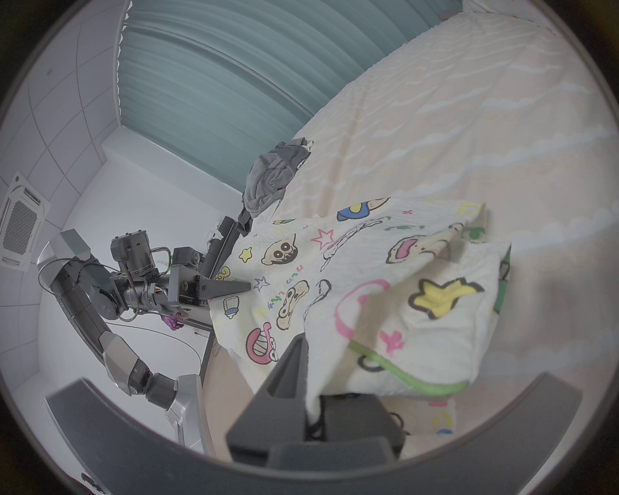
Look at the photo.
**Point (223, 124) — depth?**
4.5 ft

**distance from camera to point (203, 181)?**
6.9 ft

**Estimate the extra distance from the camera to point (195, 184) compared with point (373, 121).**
5.7 ft

